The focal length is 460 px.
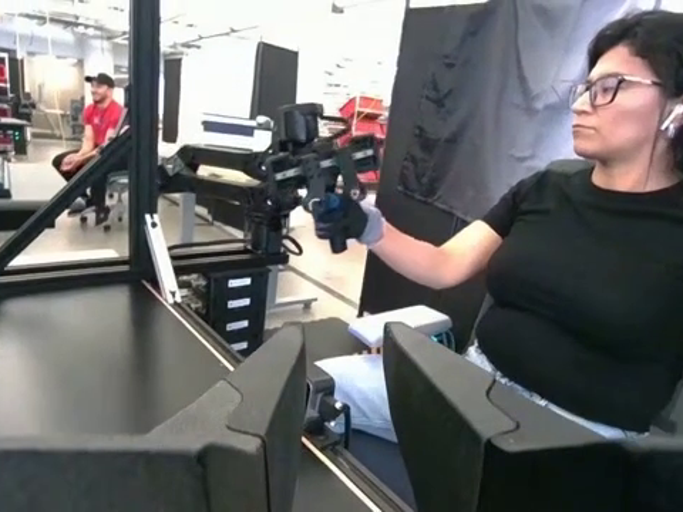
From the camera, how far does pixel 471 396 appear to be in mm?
70

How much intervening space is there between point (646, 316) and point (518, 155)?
1.633 metres

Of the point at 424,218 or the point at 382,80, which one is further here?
the point at 382,80

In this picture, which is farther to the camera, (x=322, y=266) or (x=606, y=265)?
(x=322, y=266)

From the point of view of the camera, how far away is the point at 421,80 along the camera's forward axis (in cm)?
247.5

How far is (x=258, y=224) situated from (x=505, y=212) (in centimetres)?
45.6

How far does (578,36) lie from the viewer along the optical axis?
1.947 meters

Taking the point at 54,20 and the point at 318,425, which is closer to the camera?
the point at 318,425

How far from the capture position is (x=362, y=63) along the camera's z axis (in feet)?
13.324

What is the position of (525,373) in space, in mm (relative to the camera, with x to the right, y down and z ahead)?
(291, 187, 753)

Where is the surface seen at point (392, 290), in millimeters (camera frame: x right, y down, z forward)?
(286, 203, 2711)

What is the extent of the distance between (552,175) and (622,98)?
0.168 meters

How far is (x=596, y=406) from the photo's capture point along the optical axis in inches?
27.83

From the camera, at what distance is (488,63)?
2.214 meters

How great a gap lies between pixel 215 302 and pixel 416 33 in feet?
7.113

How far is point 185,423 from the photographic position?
0.059 m

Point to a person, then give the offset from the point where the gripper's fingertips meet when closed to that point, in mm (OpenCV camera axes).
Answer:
(613, 243), offset (386, -37, 578)

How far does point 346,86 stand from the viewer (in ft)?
13.738
